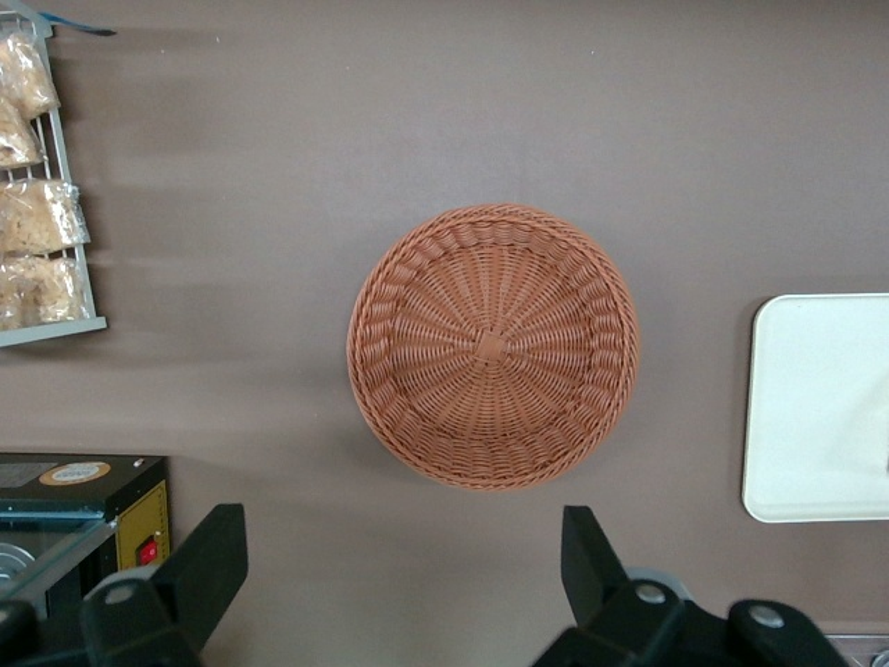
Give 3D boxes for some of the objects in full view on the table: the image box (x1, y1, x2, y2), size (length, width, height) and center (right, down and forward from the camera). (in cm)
- round wicker basket: [347, 204, 639, 491]; [28.4, 28.2, 5.8]; [4.9, 1.7, 56.8] cm

